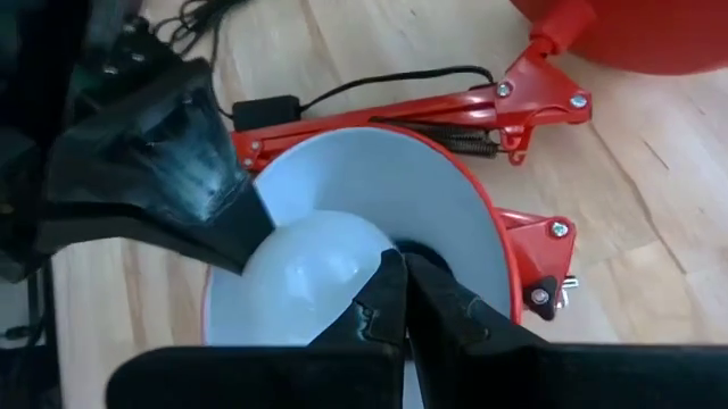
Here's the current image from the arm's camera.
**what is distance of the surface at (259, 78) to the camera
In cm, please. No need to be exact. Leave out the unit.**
32

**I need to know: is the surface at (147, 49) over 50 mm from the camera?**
yes

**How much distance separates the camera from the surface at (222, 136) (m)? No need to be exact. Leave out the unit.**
0.13

